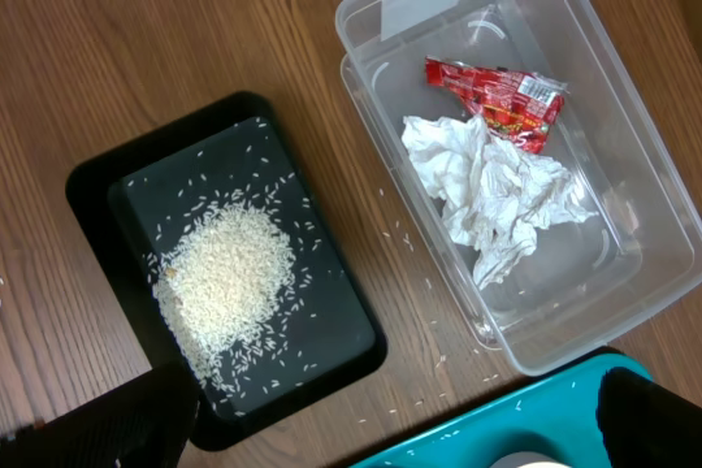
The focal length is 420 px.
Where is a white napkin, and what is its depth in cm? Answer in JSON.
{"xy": [503, 187], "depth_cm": 38.1}
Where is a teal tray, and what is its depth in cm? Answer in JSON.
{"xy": [541, 420], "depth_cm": 41.7}
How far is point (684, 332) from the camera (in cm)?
43.7
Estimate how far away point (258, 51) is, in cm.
40.6
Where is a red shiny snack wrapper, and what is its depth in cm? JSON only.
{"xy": [518, 99], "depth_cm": 38.7}
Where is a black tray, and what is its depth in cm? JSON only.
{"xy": [333, 330], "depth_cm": 40.3}
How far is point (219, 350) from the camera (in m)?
0.390
